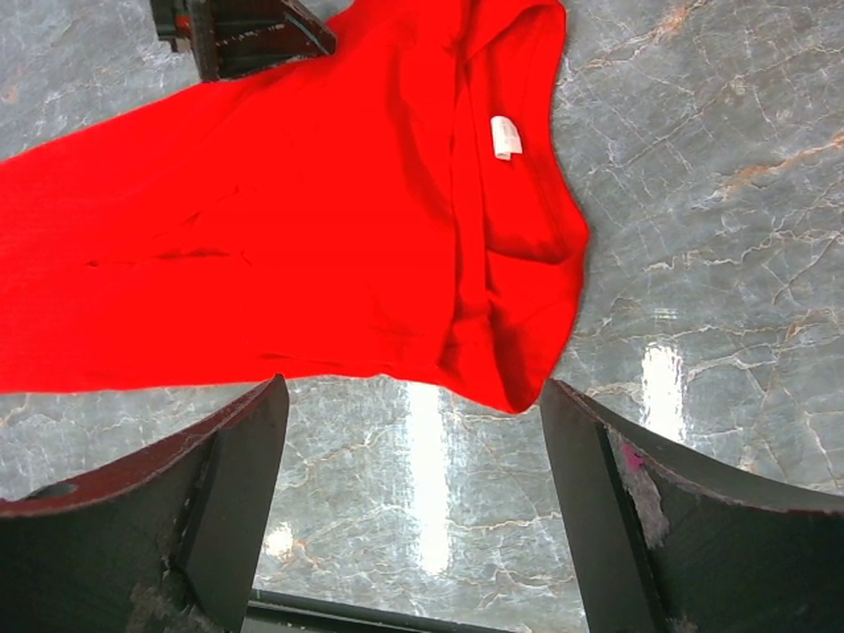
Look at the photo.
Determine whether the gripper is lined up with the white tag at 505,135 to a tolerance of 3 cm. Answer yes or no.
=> No.
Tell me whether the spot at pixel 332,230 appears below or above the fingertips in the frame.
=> Above.
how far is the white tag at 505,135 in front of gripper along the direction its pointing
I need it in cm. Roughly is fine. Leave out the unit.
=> 21
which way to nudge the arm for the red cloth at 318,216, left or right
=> left
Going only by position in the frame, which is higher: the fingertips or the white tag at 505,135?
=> The white tag at 505,135.
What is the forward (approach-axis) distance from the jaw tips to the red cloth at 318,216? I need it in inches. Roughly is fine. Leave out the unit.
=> 8
